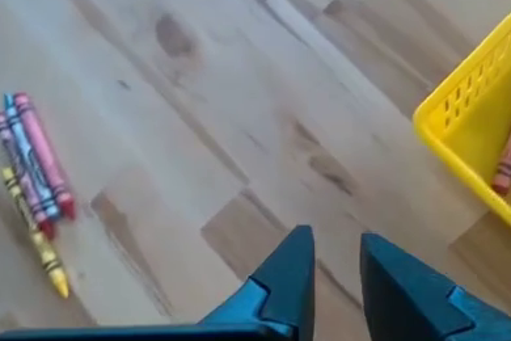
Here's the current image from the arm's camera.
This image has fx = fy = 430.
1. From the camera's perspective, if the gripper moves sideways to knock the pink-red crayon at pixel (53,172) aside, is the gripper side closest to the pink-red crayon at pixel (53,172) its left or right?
left
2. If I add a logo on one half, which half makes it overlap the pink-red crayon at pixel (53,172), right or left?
left
